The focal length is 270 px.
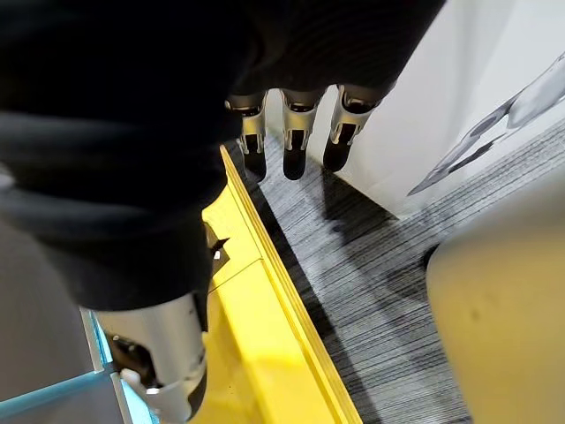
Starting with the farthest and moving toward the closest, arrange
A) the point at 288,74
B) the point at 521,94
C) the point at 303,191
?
the point at 303,191 → the point at 521,94 → the point at 288,74

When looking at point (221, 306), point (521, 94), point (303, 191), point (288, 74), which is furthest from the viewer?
point (303, 191)

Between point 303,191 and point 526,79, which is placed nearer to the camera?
point 526,79

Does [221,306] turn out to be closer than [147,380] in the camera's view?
No

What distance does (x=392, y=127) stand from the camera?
22.1 centimetres

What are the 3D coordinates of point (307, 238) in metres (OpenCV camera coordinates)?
(0.082, 0.039, 0.656)

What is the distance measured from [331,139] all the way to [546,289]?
10.9 centimetres

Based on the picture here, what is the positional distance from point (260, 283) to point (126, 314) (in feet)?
1.424

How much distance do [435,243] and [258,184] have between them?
45.2 cm

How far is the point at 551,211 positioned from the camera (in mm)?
106

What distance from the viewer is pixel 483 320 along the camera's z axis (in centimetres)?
12.1

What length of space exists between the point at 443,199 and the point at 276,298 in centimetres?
36.8

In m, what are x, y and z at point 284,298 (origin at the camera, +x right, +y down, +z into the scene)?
(0.018, 0.133, 0.469)

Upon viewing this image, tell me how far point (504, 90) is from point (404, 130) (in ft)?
0.338

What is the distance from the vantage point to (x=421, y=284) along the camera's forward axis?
0.518 m

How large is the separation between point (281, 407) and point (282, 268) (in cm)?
23.3

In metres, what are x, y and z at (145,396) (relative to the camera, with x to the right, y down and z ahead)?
(-0.037, 0.050, 0.076)

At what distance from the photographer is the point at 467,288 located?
13.2 cm

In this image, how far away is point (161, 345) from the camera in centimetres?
6.8

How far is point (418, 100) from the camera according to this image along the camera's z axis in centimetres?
19.7

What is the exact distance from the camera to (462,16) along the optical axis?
0.140 metres

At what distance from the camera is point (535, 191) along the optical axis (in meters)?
0.123

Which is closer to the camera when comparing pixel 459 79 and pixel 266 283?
pixel 459 79
